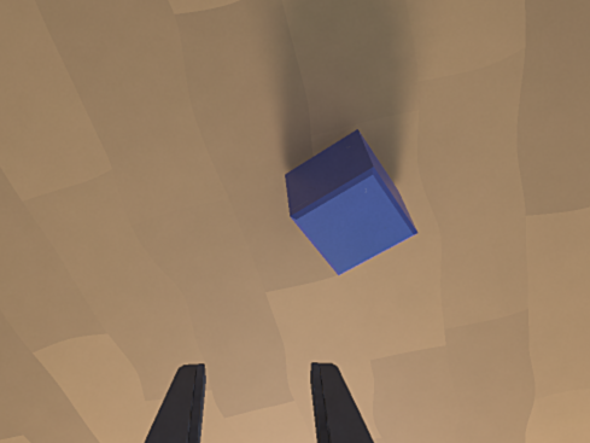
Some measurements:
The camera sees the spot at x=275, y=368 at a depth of 263 mm.
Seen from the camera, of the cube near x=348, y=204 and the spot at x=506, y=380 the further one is the spot at x=506, y=380.
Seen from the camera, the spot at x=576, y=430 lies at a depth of 308 mm.
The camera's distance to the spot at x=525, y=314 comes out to 254 mm.
